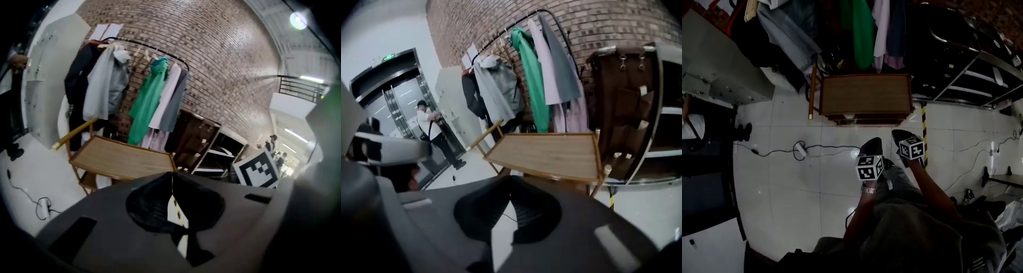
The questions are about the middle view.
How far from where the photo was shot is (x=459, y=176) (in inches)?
60.51

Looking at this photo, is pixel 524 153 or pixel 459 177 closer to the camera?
pixel 524 153

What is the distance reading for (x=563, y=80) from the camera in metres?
0.34

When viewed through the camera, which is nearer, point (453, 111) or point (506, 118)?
point (506, 118)

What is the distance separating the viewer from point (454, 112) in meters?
1.40

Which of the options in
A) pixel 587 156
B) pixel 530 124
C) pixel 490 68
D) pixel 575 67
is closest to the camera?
pixel 587 156

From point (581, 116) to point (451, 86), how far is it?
1.76 m

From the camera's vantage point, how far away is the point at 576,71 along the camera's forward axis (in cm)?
40.1

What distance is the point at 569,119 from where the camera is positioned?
1.790 ft

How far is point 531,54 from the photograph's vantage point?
368 mm

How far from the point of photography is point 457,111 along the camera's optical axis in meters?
1.39

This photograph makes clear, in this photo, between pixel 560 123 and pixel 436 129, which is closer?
pixel 560 123

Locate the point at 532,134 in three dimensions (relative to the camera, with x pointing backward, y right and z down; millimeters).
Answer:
(-583, 145, -9)

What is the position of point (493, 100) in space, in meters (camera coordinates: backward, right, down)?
(-0.738, -0.156, -0.311)

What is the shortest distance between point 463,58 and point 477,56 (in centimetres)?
64.9

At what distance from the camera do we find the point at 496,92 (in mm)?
749

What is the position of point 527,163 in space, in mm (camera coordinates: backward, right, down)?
(-409, 75, 130)

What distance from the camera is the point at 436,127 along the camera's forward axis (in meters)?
1.40

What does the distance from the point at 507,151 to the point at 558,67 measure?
537 millimetres

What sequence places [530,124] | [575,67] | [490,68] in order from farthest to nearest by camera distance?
[530,124] → [490,68] → [575,67]

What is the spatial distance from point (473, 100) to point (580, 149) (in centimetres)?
95.2

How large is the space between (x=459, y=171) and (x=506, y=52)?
84.35 inches

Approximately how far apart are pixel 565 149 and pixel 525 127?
71.5 cm
